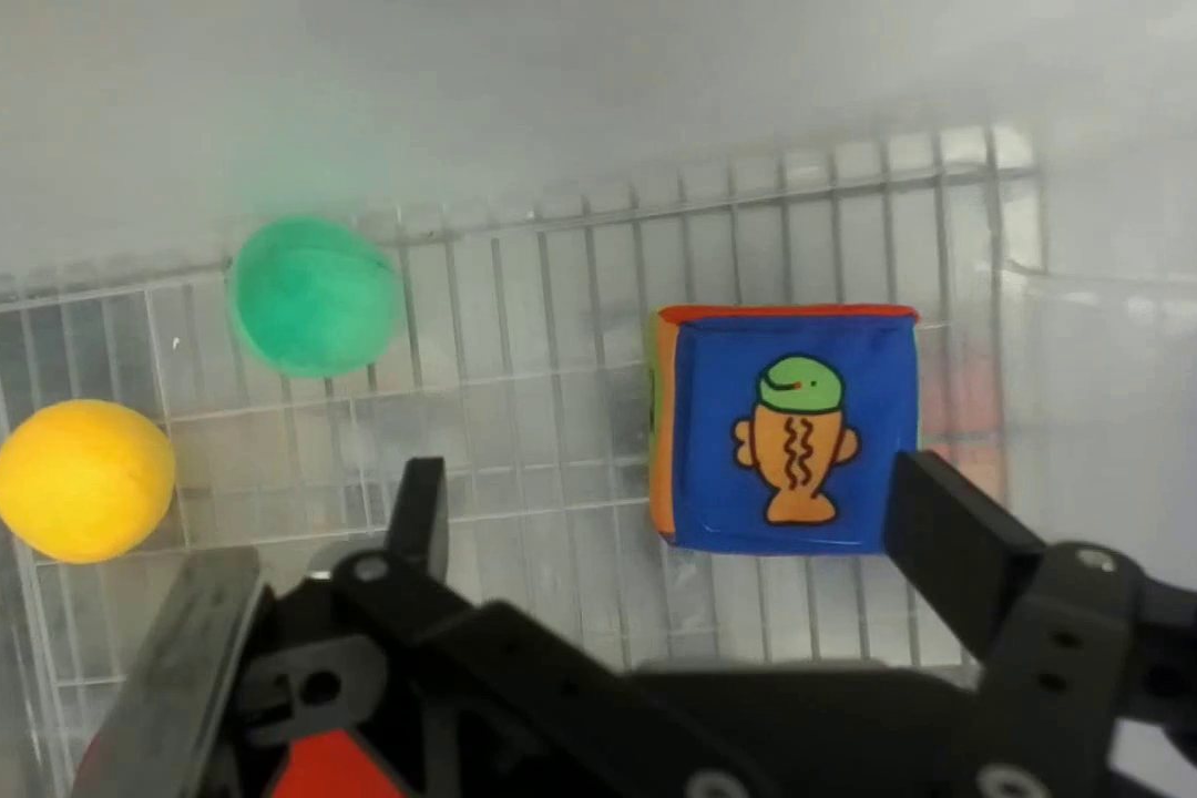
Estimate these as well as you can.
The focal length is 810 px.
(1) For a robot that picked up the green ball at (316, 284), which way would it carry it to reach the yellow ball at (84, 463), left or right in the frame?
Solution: left
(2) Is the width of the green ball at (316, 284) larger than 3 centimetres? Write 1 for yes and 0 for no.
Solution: 1
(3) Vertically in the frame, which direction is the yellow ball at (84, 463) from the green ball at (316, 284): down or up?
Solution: down
